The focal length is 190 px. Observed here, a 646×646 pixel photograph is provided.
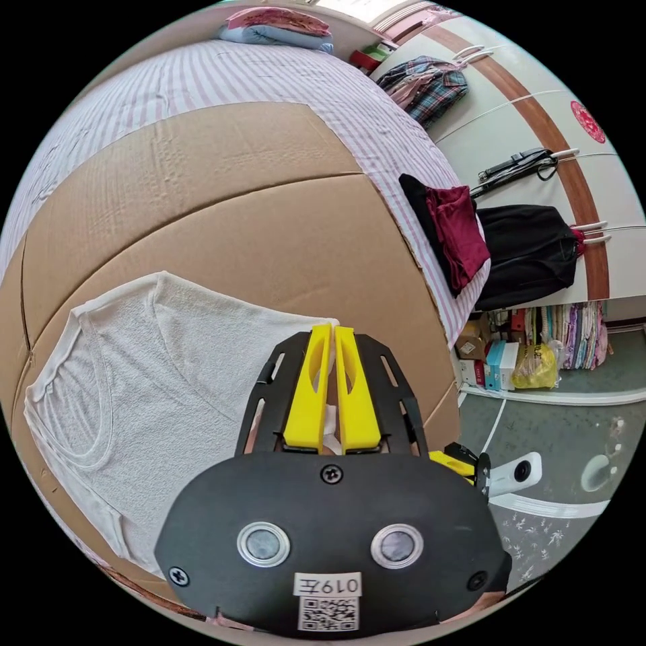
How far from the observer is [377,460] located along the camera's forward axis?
0.049 meters

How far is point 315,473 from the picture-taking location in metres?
0.046

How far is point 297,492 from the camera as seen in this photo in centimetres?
4.2

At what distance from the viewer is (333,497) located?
0.133 ft

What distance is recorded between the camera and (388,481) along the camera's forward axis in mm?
44
